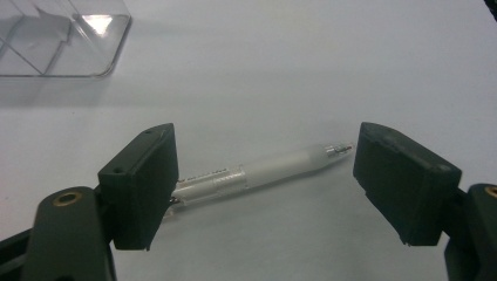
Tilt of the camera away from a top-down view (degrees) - 27°
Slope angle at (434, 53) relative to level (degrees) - 0°
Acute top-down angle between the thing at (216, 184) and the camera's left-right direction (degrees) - 14°
